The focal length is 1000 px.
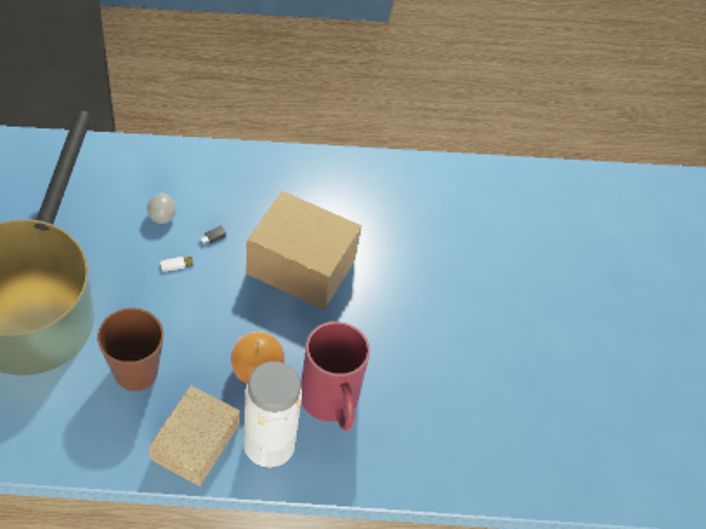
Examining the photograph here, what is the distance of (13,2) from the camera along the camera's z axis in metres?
2.218

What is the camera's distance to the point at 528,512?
1152mm

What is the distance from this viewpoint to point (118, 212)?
1.341m

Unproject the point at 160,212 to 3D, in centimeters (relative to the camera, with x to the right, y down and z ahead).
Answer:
(-25.4, -6.9, 130.9)

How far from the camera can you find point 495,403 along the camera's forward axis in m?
1.231

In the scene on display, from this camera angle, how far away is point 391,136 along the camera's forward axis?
8.782 ft

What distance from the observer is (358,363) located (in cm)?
118.0

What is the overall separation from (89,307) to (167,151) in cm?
31.3

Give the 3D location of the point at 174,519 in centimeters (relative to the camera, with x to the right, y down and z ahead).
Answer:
(-36.1, 51.9, 198.7)

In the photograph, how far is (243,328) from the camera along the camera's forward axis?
1.254 metres

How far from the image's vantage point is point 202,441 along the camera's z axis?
1.115 m

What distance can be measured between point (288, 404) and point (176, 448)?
16.3 cm

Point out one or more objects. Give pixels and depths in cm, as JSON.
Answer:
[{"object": "mug", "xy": [333, 356], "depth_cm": 120.1}, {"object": "pot", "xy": [25, 283], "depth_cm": 125.3}, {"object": "jar", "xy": [271, 413], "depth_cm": 104.0}, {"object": "cup", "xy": [132, 344], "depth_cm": 119.7}]
